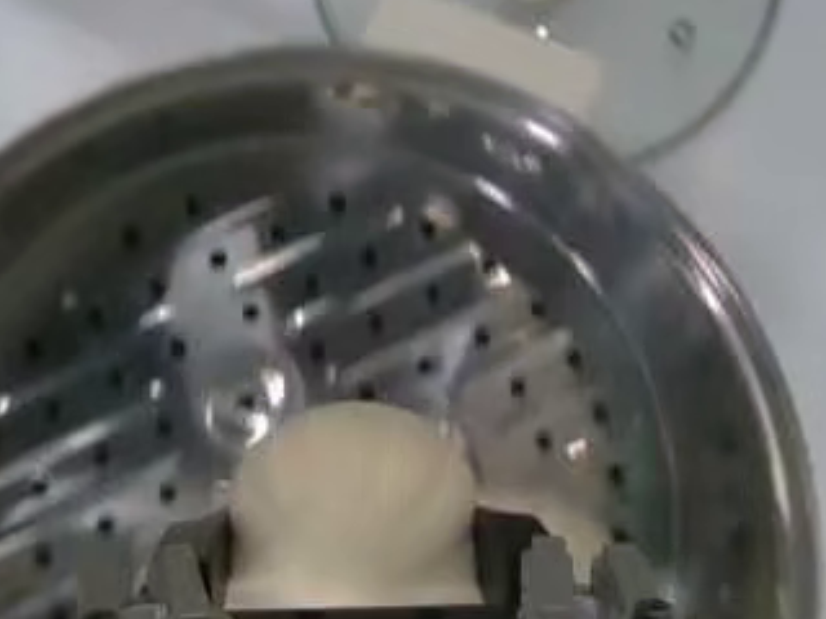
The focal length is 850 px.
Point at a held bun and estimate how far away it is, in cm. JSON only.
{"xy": [352, 509], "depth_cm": 22.6}
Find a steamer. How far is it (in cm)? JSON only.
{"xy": [94, 419], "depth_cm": 31.6}
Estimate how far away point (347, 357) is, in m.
0.327
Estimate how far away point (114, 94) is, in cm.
28.1
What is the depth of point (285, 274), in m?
0.328
